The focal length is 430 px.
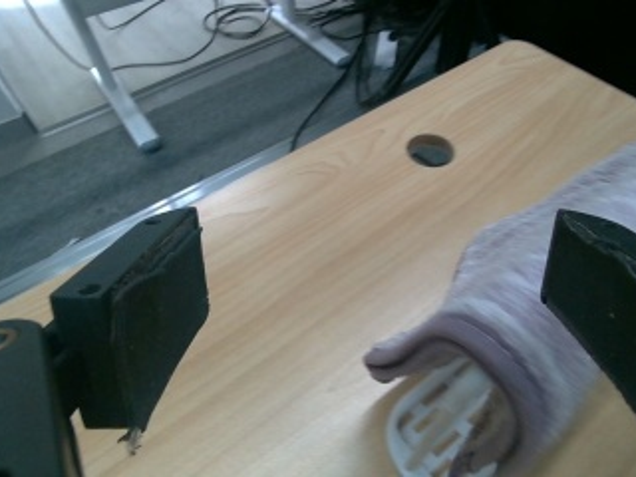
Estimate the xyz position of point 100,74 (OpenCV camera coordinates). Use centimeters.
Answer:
(-71.2, -54.0, 146.3)

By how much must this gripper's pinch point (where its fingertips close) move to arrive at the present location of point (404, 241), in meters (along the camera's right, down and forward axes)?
(0.058, 0.000, 0.259)

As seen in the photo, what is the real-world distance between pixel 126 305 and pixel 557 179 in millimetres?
429

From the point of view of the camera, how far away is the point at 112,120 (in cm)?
146.7

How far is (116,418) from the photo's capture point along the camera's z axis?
0.07m

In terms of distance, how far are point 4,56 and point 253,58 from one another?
92.7 centimetres

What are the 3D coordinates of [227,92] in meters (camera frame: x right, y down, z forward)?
(-0.317, -0.519, 1.553)

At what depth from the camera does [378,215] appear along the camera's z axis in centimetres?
38.8

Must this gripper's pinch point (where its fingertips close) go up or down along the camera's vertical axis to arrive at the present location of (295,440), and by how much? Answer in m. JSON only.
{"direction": "down", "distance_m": 0.129}

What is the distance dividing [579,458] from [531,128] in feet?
1.07

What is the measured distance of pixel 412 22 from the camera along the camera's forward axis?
1.69 meters

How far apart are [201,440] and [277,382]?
0.06 metres

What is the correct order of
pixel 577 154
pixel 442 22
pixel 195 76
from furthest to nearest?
pixel 195 76 → pixel 442 22 → pixel 577 154

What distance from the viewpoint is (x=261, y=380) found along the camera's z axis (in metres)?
0.31

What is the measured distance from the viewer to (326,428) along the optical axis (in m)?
0.28

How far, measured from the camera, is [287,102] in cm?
151.3

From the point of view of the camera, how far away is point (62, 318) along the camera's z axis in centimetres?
7.1

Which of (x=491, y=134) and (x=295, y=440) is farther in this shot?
(x=491, y=134)

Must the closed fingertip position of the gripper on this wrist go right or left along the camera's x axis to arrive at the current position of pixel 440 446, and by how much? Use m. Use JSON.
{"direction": "right", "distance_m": 0.061}

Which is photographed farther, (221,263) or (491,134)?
(491,134)

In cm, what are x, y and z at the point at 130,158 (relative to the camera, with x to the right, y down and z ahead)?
(-57.2, -24.7, 136.1)

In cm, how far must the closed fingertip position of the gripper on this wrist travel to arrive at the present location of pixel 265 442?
22.1

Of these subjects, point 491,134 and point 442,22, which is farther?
point 442,22

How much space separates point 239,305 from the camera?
34.2cm

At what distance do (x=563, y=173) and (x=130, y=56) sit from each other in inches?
67.97

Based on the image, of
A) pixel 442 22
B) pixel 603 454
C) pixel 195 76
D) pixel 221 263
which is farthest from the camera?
pixel 195 76

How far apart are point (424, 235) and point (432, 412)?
0.492 ft
